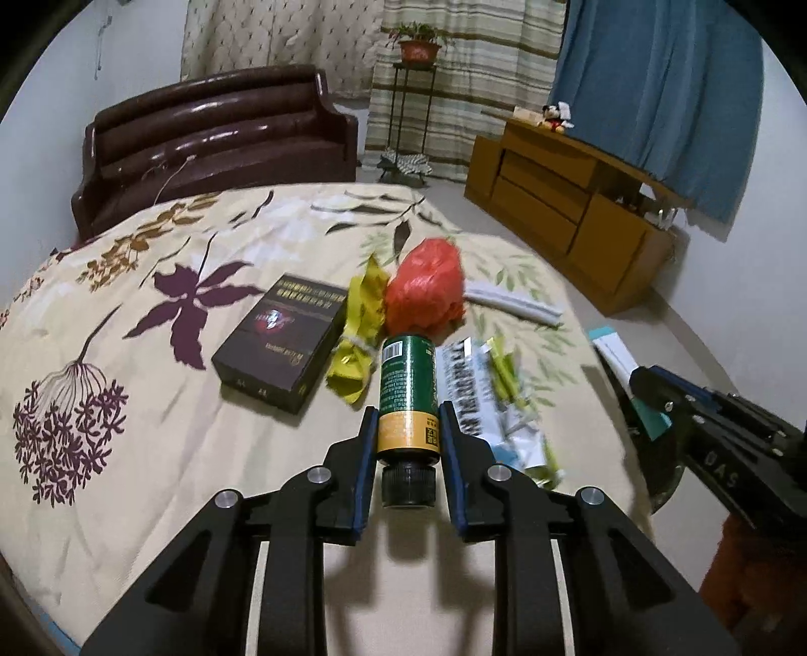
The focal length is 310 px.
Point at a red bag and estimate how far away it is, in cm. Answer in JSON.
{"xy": [424, 297], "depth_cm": 18.9}
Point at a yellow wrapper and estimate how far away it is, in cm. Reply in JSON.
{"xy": [351, 365], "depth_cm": 17.2}
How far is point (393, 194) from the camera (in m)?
0.43
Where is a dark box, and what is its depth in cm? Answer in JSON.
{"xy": [276, 353], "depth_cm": 15.7}
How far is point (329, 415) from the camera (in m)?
0.16
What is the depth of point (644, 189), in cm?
126.1
